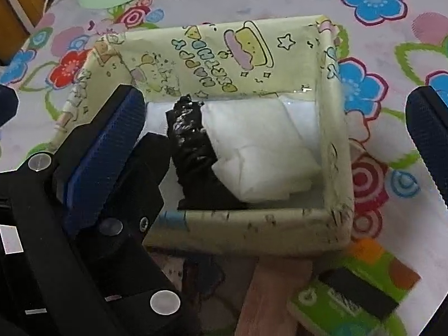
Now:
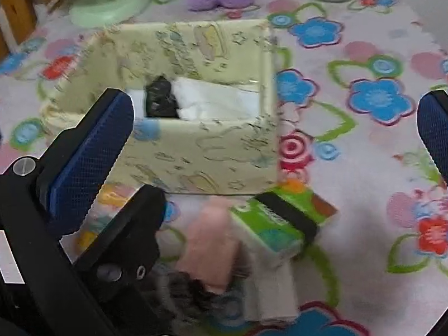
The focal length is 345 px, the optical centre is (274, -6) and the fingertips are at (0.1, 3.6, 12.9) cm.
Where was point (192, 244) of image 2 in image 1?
[246, 321]
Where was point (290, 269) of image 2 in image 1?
out of view
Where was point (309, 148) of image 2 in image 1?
[382, 181]
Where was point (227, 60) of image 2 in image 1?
[271, 69]
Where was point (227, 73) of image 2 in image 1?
[271, 83]
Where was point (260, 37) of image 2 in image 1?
[316, 39]
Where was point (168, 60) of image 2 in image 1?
[193, 72]
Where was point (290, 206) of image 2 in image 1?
[365, 283]
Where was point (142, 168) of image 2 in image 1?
[176, 244]
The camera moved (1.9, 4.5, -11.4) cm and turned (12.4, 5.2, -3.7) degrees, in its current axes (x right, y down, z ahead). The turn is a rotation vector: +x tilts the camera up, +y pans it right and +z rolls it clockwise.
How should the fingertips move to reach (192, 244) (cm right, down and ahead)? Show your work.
Match in image 1: (246, 321)
Lens distortion: too large to triangulate
Depth by eye ≈ 21.1 cm
Right of the camera ≈ -6.3 cm
Down from the camera ≈ 19.4 cm
From the fingertips = (right, down, depth) − fingertips = (-6.3, 19.4, 21.1) − (0.1, 3.6, 12.9) = (-6.4, 15.8, 8.2) cm
Between the fingers? no
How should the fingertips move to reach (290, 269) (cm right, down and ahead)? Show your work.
Match in image 1: out of view, so can't triangulate
Depth by eye ≈ 18.7 cm
Right of the camera ≈ 1.2 cm
Down from the camera ≈ 19.5 cm
From the fingertips = (right, down, depth) − fingertips = (1.2, 19.5, 18.7) − (0.1, 3.6, 12.9) = (1.1, 15.9, 5.8) cm
Between the fingers? no
